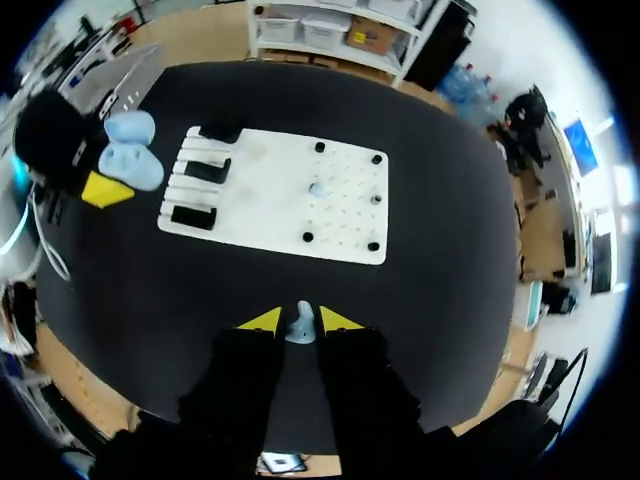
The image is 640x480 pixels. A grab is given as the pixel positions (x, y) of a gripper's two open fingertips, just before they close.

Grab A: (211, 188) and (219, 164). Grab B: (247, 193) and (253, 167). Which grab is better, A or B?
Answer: A

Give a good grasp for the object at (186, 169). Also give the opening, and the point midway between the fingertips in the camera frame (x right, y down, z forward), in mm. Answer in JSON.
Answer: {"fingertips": [[206, 191], [215, 161]], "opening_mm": 42, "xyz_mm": [-121, -72, 238]}

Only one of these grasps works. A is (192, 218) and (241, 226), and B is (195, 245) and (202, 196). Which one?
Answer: B

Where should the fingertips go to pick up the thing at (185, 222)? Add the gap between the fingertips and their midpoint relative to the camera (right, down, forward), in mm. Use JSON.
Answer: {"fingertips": [[196, 237], [203, 203]], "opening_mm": 42, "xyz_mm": [-128, -16, 228]}

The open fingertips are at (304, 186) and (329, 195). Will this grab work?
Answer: No

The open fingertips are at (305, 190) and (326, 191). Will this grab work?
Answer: No

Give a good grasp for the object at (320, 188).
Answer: [[314, 178], [319, 203]]

